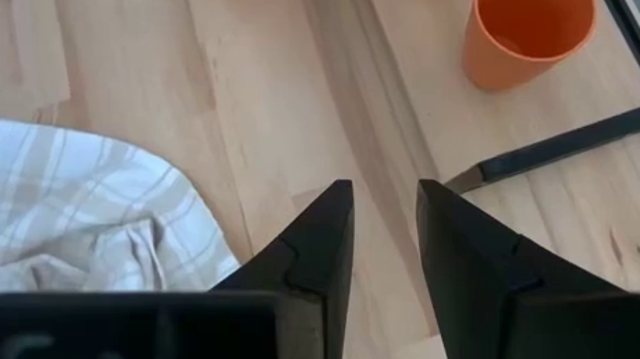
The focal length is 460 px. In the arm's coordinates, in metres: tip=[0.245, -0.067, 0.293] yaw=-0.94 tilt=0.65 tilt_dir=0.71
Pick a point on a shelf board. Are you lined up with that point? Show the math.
Shelf board: pixel (603, 180)
Where the gripper would land if it went straight down: (382, 239)
Offset right in the image ≈ 0.200 m
Offset up in the image ≈ 0.051 m
Image right, in the arm's axes = (cos(yaw), sin(yaw)) = (cos(-0.94), sin(-0.94)) = (0.590, -0.808)
Image up, in the arm's axes = (-sin(yaw), cos(yaw)) = (0.808, 0.590)
Move = offset right * image right + offset up * image up = 0.200 * (0.590, -0.808) + 0.051 * (0.808, 0.590) = (0.159, -0.132) m
New position = tip + move = (0.245, -0.067) + (0.159, -0.132) = (0.404, -0.199) m
Length of the move = sqrt(0.159^2 + (-0.132)^2) = 0.207 m
Lined up (within 0.02 m)? 0.207 >= 0.02, so no
